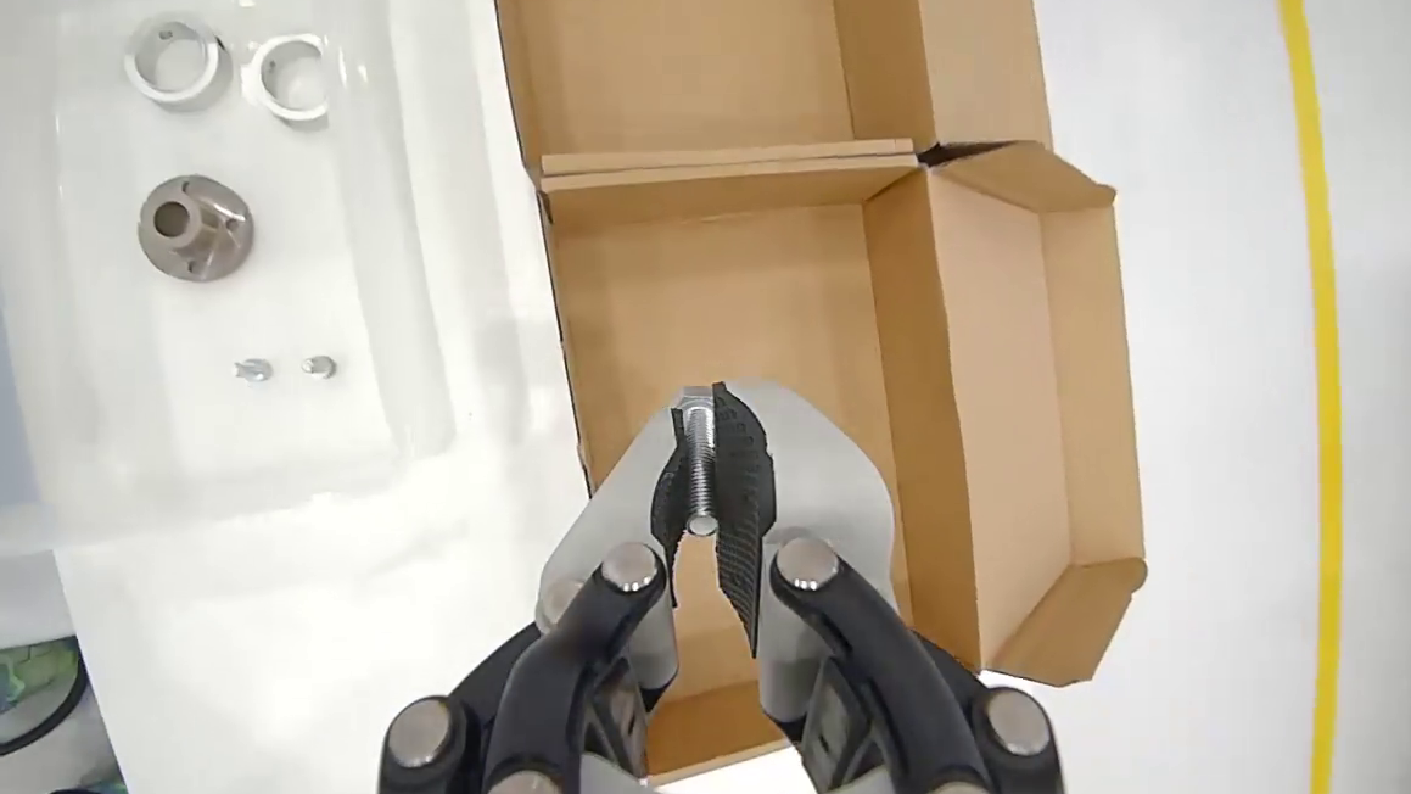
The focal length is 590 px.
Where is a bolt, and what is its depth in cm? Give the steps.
Position in the image: (695, 402)
Edges: (695, 387), (704, 535)
Apparent size = √((704 − 695)² + (535 − 387)²) = 148 px
True size ≈ 3.2 cm
Distance from the camera = focal length × true size / apparent size = 590 × 3.2 / 148 = 12.8 cm
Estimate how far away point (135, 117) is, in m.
0.297
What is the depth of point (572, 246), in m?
0.352
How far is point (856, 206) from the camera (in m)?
0.395
